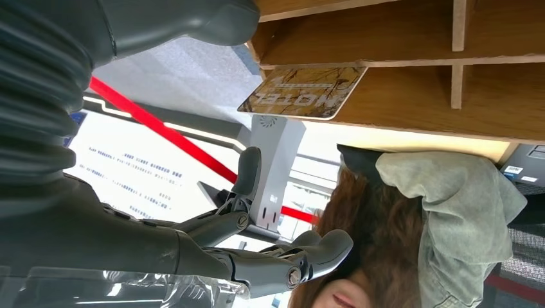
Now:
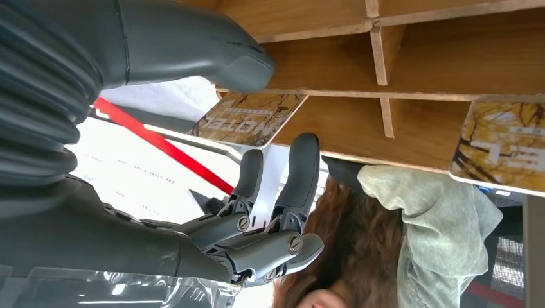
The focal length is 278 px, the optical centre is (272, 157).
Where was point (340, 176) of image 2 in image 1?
[356, 166]
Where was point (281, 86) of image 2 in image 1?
[337, 60]
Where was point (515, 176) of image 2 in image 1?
out of view
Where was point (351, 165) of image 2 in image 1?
[369, 153]
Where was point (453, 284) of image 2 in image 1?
[477, 271]
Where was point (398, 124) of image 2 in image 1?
[467, 94]
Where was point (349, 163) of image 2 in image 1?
[367, 152]
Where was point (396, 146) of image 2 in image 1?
[463, 117]
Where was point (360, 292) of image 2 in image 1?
[381, 281]
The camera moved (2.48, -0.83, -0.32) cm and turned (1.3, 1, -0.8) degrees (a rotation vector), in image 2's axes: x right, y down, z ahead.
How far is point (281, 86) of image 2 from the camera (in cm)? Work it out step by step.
Match in image 1: (337, 60)
Lens distortion: small
Corrected for the turn = (337, 60) rotated by (-1.3, -1, 0.8) degrees = (333, 68)
Parallax in x = 333 - 281 = 52 px
Pixels from centre = 333 - 272 = 61 px
Depth = (focal length * move right - pixels from centre * move ahead) / parallax = (278 * 2.48 - 61 * (-0.32)) / 52 = (689.44 - (-19.52)) / 52 = 708.96 / 52 = 13.6 cm
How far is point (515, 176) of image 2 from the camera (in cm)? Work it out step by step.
Match in image 1: out of view, so can't triangulate
Depth by eye ≈ 6.6 cm
